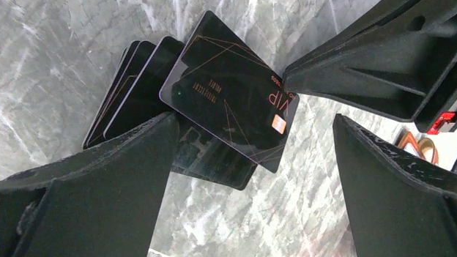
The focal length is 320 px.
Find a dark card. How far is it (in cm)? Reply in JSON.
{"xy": [221, 88], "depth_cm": 16.0}
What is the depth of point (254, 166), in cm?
19.1
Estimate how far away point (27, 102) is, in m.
0.124
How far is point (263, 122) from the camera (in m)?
0.180
